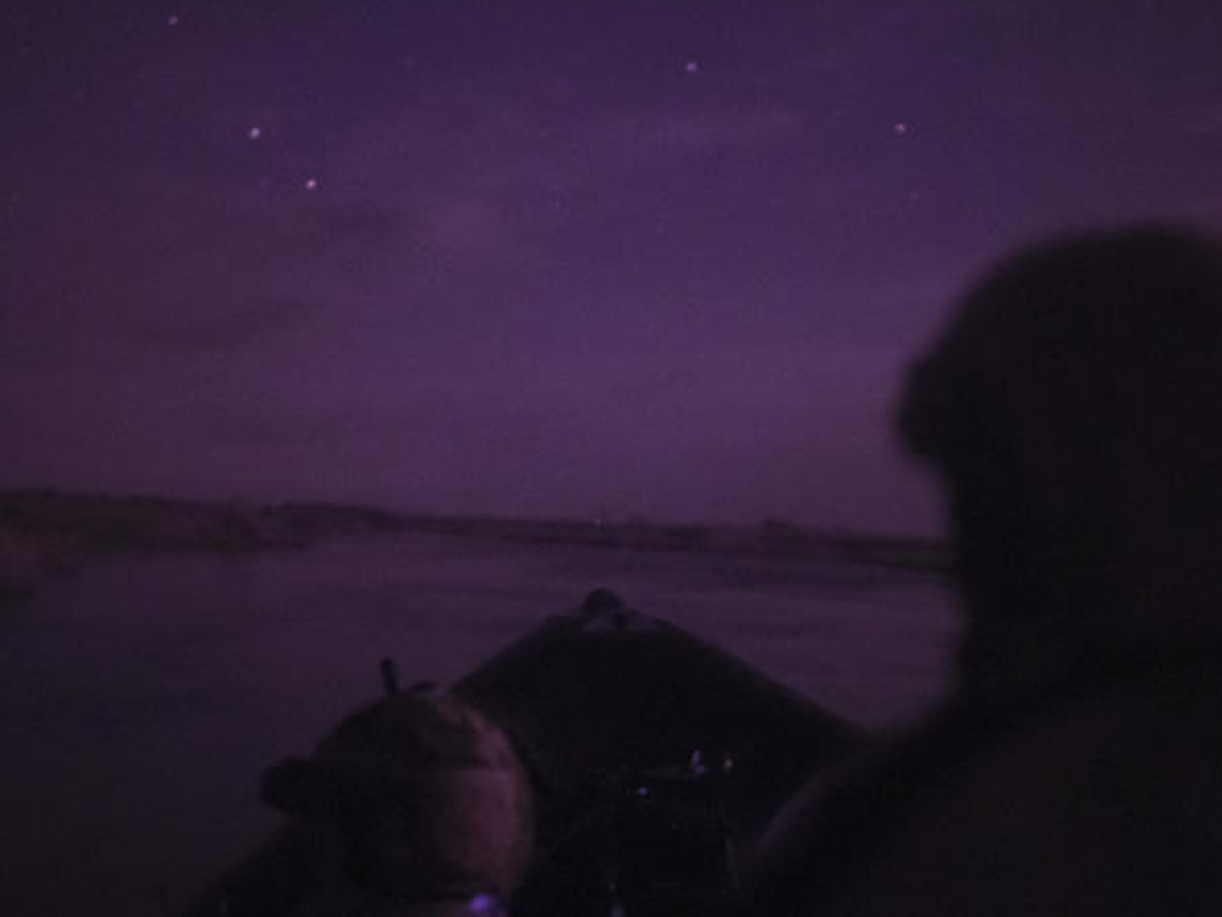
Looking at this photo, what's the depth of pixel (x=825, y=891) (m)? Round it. Somewhere near 0.69 m.
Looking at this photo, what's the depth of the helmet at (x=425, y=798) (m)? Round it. Somewhere near 1.28 m.
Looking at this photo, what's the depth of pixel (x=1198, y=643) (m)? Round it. Somewhere near 0.70 m.
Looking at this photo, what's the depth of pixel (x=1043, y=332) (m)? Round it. Somewhere near 0.78 m.
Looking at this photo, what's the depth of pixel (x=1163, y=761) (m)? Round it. Somewhere near 0.66 m.
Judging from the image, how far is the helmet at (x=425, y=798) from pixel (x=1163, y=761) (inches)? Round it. I get 32 in.
